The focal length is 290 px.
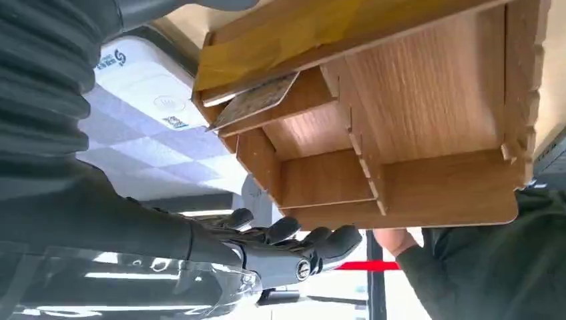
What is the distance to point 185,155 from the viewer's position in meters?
2.368

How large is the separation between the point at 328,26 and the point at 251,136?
125 millimetres

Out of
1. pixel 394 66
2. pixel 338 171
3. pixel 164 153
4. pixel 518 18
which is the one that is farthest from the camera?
pixel 164 153

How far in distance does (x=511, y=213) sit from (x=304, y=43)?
7.78 inches

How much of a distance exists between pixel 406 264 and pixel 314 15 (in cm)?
84.0

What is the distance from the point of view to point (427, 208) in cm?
24.6

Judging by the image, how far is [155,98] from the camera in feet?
0.928

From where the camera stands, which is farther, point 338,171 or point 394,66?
point 338,171

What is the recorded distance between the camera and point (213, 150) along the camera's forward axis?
7.369 feet

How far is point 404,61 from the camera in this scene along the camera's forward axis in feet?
0.666

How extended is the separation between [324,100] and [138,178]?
3.201m

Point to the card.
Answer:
(257, 101)

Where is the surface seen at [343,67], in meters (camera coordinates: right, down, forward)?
(0.042, -0.067, 0.204)

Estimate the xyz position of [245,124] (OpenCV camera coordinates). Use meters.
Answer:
(-0.028, -0.029, 0.219)

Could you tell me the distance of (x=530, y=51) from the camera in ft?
0.480

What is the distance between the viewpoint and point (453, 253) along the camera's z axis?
0.806 metres

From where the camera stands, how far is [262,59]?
0.635ft

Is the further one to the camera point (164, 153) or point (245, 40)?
point (164, 153)
